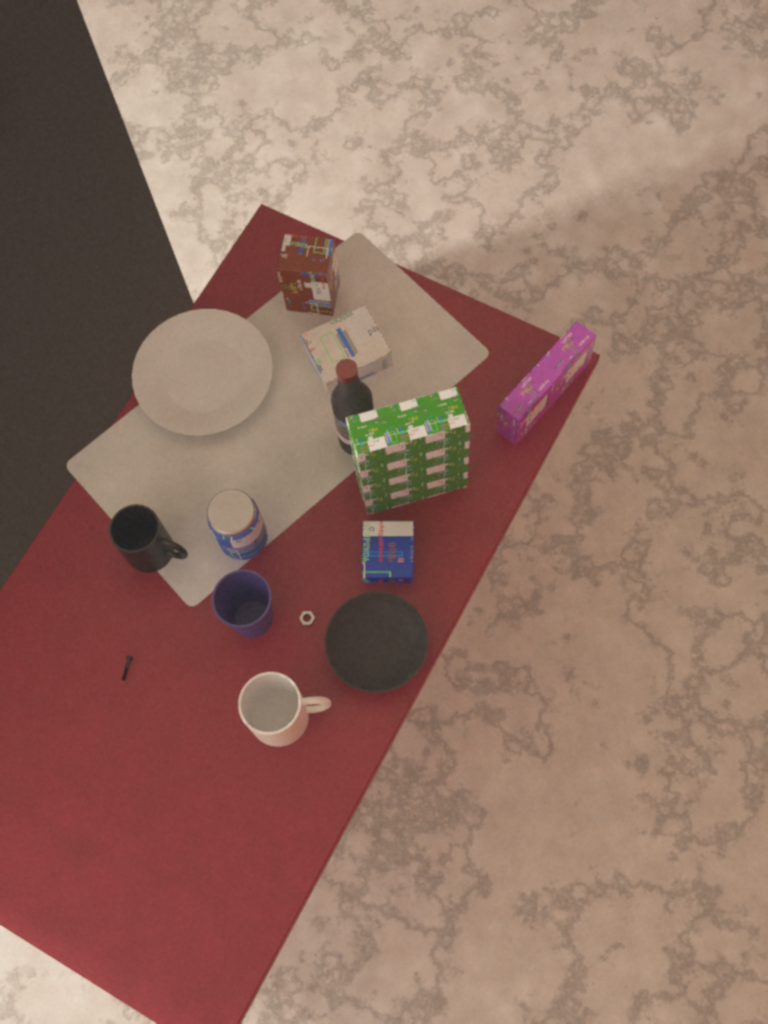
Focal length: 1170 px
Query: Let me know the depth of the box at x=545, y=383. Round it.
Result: ~1.7 m
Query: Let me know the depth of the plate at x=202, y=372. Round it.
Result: ~1.9 m
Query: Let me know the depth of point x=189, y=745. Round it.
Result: ~1.7 m
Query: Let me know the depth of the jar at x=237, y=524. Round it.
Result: ~1.6 m
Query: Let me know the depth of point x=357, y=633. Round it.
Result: ~1.7 m
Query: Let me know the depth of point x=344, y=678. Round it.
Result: ~1.6 m
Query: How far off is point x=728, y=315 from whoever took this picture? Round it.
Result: ~2.7 m
